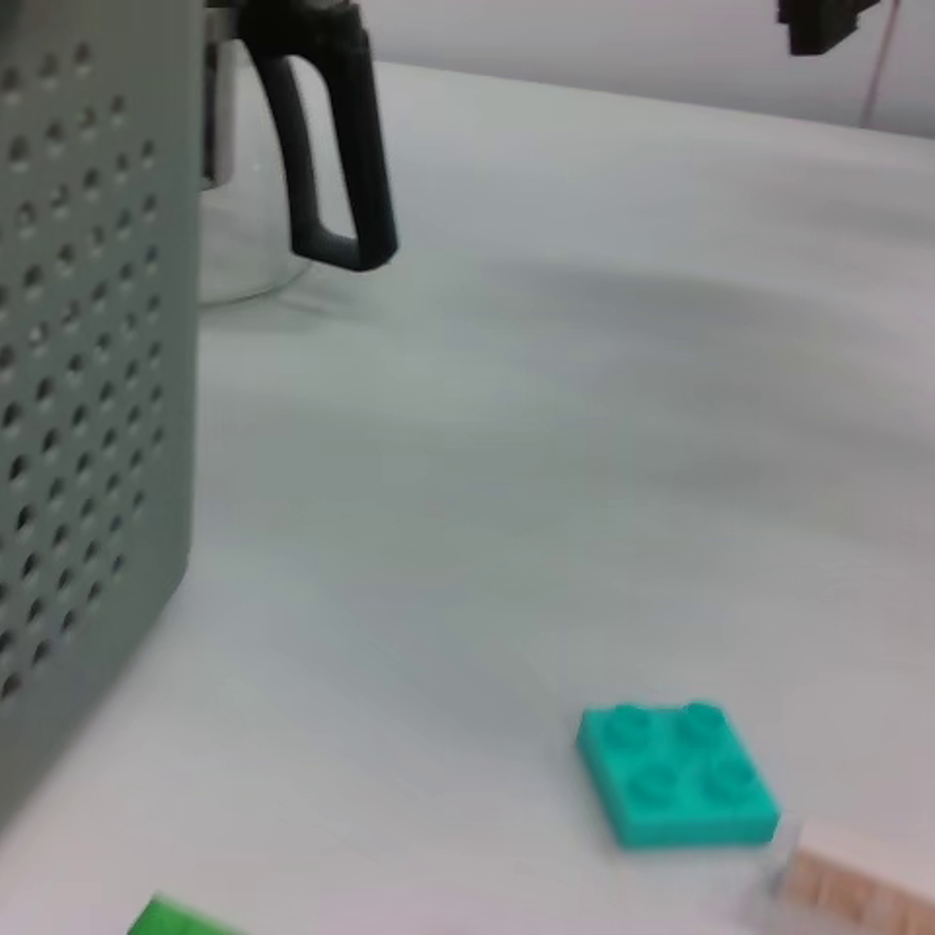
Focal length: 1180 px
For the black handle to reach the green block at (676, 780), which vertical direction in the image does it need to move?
down
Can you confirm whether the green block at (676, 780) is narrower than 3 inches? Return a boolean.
true
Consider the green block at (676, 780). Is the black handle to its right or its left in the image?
left
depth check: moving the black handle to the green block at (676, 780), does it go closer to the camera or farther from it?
closer
